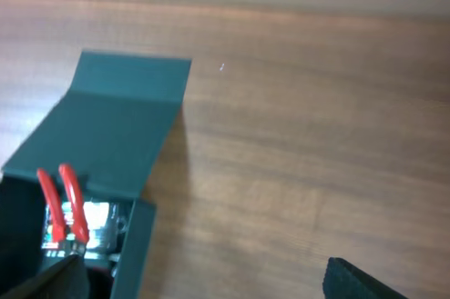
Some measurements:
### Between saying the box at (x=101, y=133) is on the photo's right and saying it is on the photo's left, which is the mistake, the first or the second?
The first

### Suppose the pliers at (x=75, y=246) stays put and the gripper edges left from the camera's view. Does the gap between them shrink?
Yes

